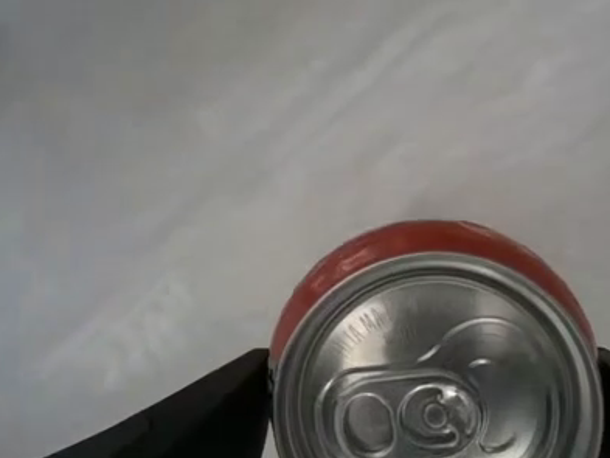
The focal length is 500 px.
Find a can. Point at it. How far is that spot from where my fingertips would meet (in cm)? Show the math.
Where the fingertips would meet: pixel (419, 369), depth ≈ 11.0 cm
Can: pixel (438, 392), depth ≈ 9.0 cm
Forward = object depth − fingertip depth = 9.0 − 11.0 = -2.0 cm
Right of the fingertips ≈ 0.2 cm
Down from the fingertips ≈ 0.1 cm
Total distance = √(forward² + right² + down²) = √((-2.0)² + 0.2² + 0.1²) = 2.0 cm
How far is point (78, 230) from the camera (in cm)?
22.8
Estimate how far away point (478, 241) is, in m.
0.089
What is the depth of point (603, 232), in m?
0.201
